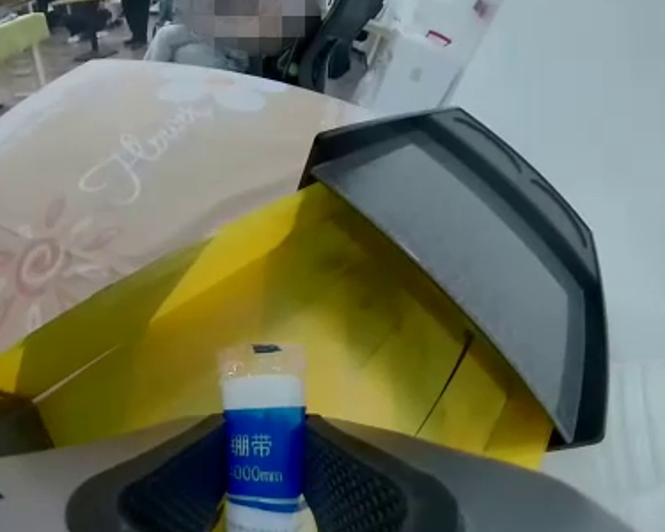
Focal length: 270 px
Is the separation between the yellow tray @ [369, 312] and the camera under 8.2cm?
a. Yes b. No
b

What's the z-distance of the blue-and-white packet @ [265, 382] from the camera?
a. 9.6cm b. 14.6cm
a

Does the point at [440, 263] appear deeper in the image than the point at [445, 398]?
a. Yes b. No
b

